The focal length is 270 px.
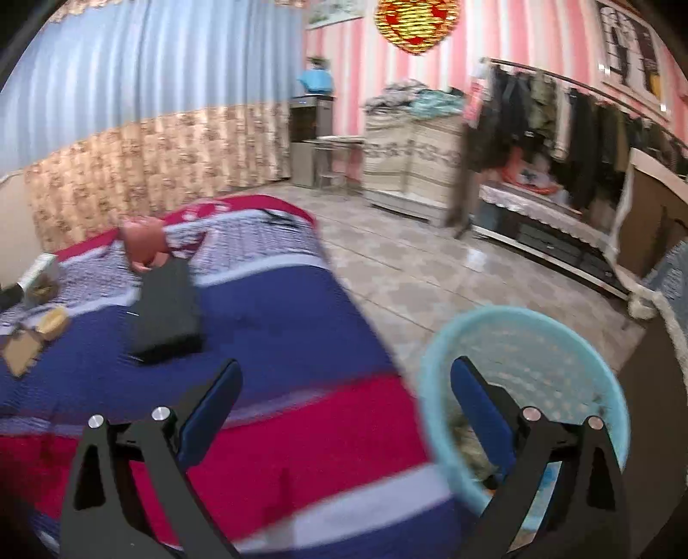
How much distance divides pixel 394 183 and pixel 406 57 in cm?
129.7

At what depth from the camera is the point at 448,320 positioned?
101.1cm

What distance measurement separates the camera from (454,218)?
1940mm

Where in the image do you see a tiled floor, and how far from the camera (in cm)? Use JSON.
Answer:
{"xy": [430, 275], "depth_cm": 129.4}

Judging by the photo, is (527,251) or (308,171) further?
(308,171)

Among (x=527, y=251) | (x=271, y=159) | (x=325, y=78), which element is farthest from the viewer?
(x=271, y=159)

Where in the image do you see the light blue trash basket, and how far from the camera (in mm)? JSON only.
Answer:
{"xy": [528, 340], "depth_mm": 274}

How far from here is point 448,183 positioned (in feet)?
5.464

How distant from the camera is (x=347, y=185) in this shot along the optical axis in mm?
2544

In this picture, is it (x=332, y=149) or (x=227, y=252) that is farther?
(x=332, y=149)

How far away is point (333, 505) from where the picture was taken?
11.6 centimetres

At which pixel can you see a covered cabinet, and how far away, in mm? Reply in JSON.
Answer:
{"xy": [412, 154], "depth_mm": 1712}

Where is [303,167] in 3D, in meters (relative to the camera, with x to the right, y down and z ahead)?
(-0.447, -1.225, 2.641)

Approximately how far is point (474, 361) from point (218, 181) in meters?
2.753

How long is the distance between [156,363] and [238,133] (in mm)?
2748

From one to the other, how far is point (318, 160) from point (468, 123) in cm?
160.7

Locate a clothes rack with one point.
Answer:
(581, 115)

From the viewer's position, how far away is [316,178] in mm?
2621

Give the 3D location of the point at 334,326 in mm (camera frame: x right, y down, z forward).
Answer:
(-10, 42, 247)

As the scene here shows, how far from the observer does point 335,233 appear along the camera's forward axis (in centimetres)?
168.3

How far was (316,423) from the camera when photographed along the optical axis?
161 mm
